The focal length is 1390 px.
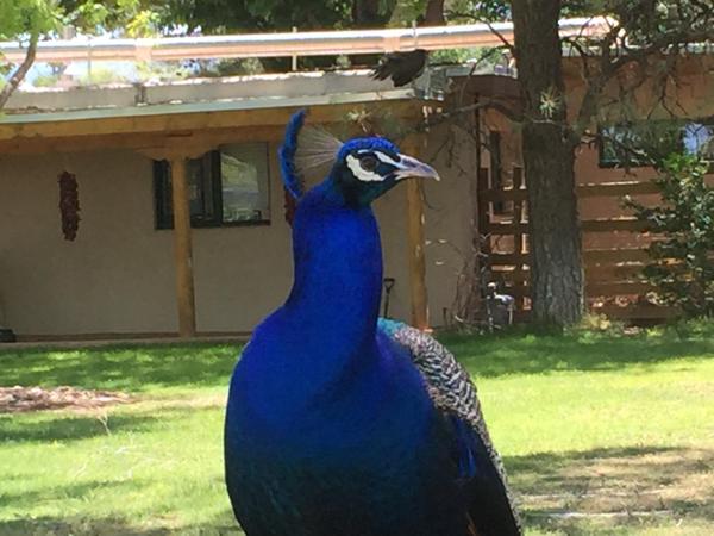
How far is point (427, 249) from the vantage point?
51.9 feet

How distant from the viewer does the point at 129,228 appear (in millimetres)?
17000

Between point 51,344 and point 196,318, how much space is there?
2.06 meters

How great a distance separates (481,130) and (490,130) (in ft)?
3.34

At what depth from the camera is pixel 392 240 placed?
16000 mm

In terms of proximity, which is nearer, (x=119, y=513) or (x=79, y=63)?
(x=119, y=513)

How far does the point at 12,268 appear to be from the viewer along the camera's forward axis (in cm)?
1728

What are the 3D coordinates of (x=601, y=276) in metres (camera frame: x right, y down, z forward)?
(2.74, 0.10, 15.55)

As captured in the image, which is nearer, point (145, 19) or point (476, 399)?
point (476, 399)

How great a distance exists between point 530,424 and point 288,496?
5280 millimetres

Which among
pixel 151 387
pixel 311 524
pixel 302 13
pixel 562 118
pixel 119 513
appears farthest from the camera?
pixel 302 13

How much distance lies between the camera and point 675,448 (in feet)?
24.2

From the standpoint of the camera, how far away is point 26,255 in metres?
17.3

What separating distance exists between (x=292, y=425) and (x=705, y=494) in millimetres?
3416

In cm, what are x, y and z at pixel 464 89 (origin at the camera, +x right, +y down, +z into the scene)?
(113, -187, 1462)

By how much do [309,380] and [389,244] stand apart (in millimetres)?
12908

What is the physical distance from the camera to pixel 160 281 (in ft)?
55.4

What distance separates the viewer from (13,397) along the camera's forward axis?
10656 mm

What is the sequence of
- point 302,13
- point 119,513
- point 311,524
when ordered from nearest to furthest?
1. point 311,524
2. point 119,513
3. point 302,13

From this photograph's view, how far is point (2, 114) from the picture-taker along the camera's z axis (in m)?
14.5

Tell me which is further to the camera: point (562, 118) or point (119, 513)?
point (562, 118)

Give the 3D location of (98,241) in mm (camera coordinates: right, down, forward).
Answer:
(-3183, -329, 17078)

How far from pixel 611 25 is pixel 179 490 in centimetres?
803
